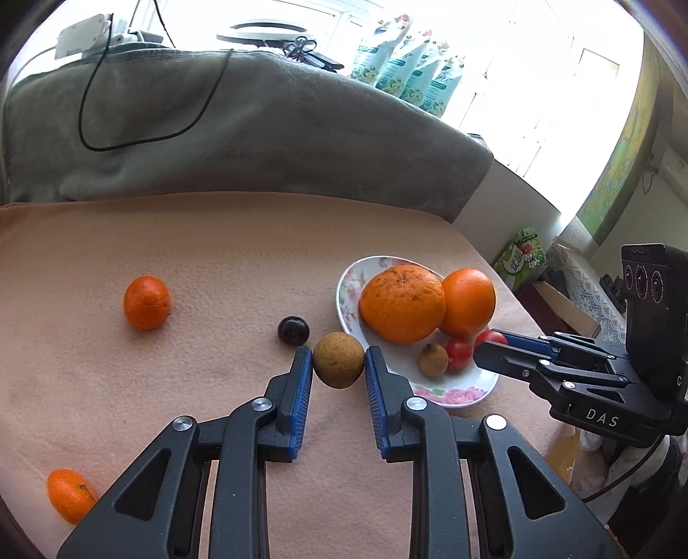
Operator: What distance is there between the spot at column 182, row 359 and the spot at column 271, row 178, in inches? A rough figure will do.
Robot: 9
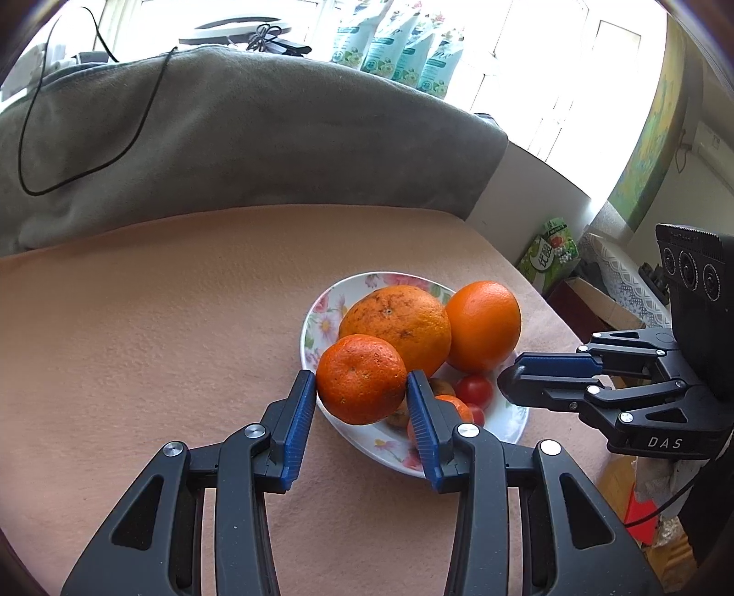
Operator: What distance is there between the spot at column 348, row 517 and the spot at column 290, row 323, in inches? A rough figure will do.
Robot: 6
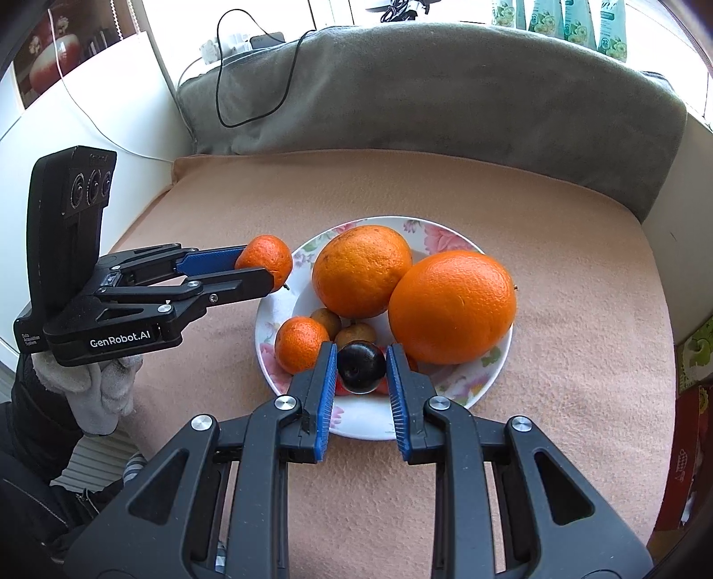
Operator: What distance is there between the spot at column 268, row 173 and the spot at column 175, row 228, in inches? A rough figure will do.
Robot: 7
